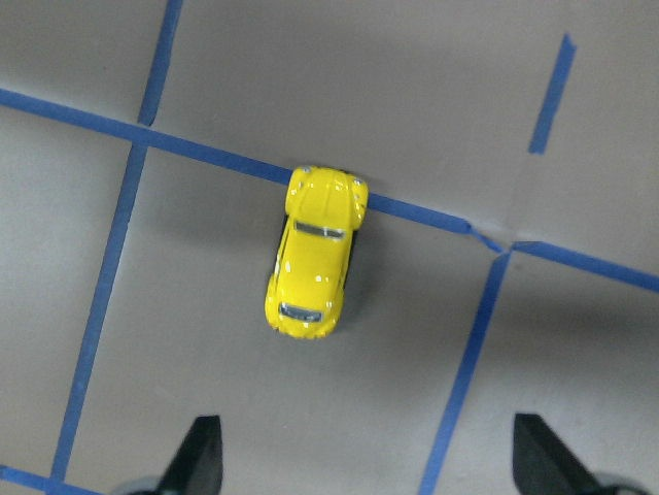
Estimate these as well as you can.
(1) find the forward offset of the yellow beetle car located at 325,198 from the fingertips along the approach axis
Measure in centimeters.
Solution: approx. 12.7 cm
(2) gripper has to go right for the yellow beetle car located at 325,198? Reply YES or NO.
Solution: NO
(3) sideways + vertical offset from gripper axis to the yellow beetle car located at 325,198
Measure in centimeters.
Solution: left: 1.6 cm, then up: 7.4 cm
